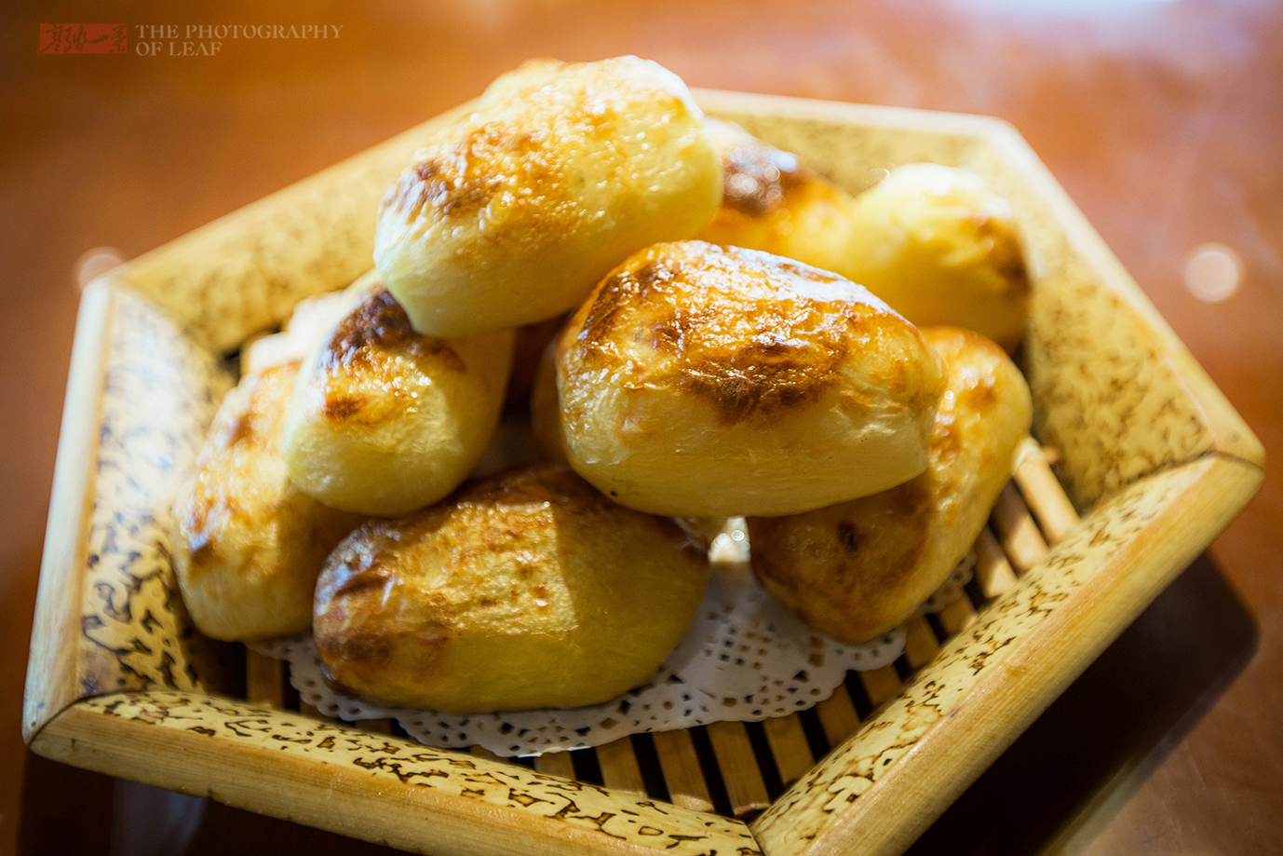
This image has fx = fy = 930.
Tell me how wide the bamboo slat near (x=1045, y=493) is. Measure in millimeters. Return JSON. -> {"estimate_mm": 8}
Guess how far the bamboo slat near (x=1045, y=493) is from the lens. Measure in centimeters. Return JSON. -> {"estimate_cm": 20.0}
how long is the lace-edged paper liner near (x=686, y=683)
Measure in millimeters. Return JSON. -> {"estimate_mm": 130}
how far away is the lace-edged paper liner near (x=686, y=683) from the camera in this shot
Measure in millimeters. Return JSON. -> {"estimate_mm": 180}
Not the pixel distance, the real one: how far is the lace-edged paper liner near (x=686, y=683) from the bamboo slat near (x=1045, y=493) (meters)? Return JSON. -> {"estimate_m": 0.089}
